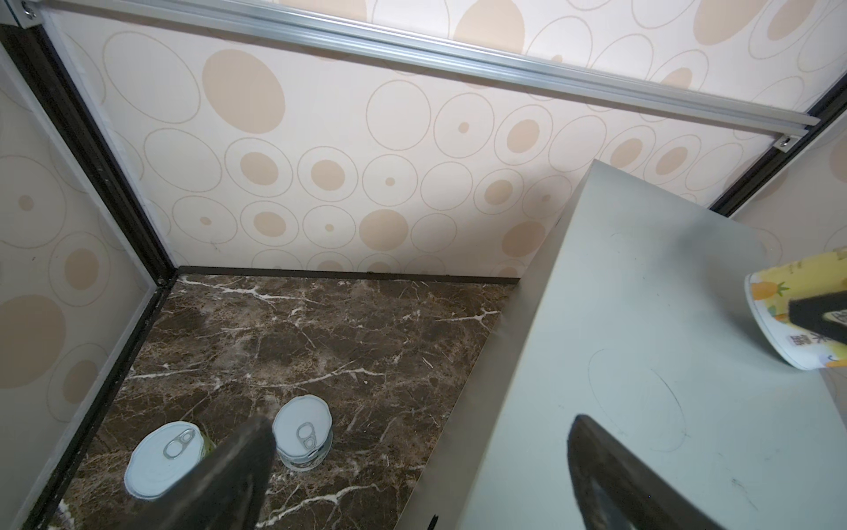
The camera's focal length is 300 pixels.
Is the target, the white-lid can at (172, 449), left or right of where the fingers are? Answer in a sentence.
Compared with the jaws, the white-lid can at (172, 449) is off to the left.
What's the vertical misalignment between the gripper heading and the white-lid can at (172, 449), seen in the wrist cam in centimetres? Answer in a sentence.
In the tool frame, the white-lid can at (172, 449)'s up/down displacement from the approach line is 26cm down.
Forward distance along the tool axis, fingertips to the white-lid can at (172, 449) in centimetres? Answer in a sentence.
Looking down the gripper's axis, the fingertips are behind the white-lid can at (172, 449) by 17cm.
